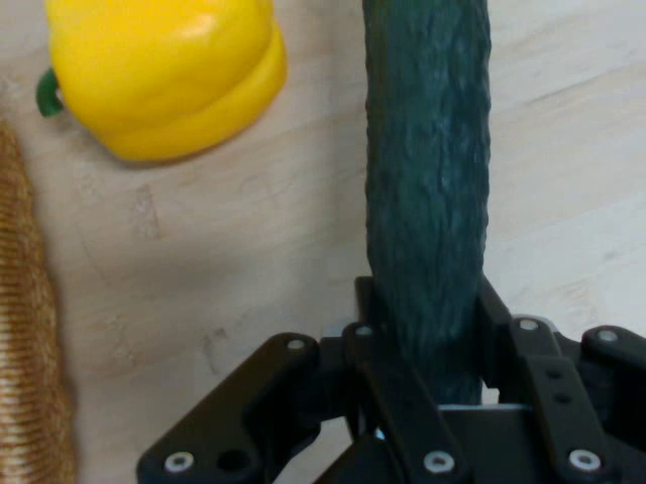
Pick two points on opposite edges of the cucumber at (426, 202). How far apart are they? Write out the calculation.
Physical size ≈ 3.3 cm
Edge pixels: (367, 202), (487, 202)
Size in pixels = 487 − 367 = 120 px
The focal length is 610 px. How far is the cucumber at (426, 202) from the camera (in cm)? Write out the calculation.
Depth = focal length × physical size ÷ size in pixels = 610 × 3.3 ÷ 120 = 16.8 cm
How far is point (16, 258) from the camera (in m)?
0.218
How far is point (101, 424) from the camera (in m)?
0.266
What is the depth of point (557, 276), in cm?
25.0
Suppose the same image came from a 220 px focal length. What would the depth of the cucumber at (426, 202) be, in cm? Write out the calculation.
Depth = focal length × physical size ÷ size in pixels = 220 × 3.3 ÷ 120 = 6.0 cm
